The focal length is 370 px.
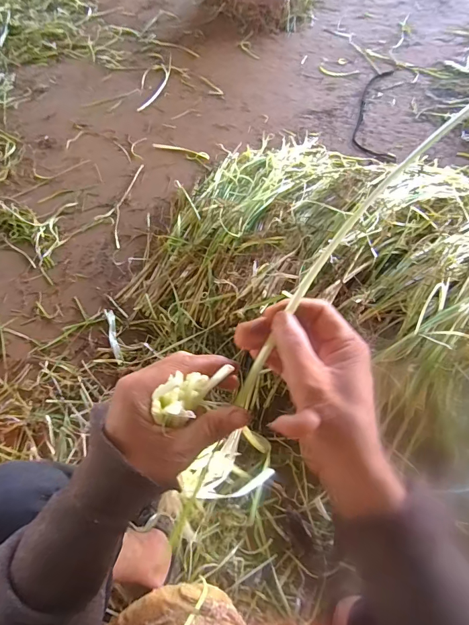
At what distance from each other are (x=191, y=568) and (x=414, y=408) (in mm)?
511

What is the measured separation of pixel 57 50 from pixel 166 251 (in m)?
1.252

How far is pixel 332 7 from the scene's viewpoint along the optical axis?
1745 mm

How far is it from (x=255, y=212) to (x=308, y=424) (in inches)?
29.91

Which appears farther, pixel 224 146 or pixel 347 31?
pixel 347 31

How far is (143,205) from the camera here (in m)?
1.127

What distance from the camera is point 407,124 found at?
1.282 metres

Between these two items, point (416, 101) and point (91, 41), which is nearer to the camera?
point (416, 101)

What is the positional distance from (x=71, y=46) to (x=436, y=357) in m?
1.869

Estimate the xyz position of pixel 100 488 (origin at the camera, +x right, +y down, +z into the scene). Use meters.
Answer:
(-0.084, 0.111, 0.234)

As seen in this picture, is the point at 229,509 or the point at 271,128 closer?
the point at 229,509

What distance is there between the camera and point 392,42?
1.538 metres

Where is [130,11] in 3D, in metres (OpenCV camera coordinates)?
(-0.483, -1.404, 1.740)

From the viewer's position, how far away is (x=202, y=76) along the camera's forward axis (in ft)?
4.785

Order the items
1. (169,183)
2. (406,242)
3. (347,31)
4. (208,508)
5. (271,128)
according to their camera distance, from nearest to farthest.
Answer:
(208,508), (406,242), (169,183), (271,128), (347,31)

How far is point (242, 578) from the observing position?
2.203 feet

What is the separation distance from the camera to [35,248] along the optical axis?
42.14 inches

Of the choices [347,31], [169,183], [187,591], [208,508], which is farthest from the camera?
[347,31]

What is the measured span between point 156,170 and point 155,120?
26.5 cm

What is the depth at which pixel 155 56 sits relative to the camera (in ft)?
5.056

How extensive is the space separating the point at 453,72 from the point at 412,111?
0.302m

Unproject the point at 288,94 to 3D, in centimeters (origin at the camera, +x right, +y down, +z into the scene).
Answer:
(20.0, -80.6, 138.1)

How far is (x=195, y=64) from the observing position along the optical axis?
1.497 metres
